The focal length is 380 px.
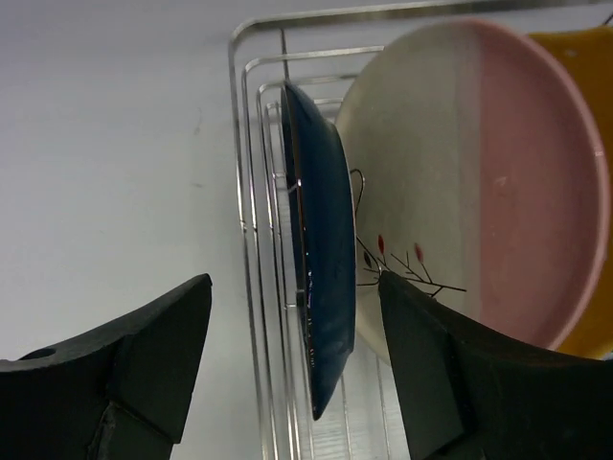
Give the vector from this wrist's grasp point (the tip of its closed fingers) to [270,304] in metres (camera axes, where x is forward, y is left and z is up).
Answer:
(0.176, 0.027, -0.042)

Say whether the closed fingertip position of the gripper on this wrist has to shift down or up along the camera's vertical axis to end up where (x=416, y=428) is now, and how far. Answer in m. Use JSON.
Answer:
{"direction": "down", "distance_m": 0.034}

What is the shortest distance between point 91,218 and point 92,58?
0.494ft

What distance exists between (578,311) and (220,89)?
0.318 metres

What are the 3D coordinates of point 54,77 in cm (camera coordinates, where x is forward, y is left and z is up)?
(34.4, 23.4, 14.3)

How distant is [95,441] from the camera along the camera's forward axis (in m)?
0.070

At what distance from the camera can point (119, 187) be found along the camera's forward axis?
0.333m

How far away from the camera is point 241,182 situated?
0.337 metres

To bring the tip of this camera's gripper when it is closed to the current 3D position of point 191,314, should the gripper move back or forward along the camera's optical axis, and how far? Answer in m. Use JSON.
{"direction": "back", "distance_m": 0.025}

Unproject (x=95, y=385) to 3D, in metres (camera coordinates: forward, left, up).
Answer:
(0.069, 0.039, -0.028)

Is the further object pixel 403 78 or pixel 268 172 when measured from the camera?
pixel 268 172

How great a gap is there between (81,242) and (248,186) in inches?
6.01

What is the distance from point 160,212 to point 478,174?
25.8 cm

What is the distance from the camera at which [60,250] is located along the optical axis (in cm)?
32.5

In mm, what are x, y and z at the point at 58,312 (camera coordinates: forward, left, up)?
(319, 213, -68)

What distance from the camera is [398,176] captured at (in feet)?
0.785

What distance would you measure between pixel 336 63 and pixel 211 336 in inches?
10.70

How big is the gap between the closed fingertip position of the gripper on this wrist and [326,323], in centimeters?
6.3

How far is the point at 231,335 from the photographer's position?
0.321m

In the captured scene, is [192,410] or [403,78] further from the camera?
[192,410]

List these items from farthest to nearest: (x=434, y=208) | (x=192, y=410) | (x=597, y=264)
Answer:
(x=192, y=410) → (x=434, y=208) → (x=597, y=264)

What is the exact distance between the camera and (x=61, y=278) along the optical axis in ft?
1.058

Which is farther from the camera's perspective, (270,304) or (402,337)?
(270,304)

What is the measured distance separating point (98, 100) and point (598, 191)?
37.8 cm

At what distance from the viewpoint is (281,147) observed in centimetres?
34.1

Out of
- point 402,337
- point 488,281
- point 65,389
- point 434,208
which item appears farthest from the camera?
point 434,208

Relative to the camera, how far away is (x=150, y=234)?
32.9cm
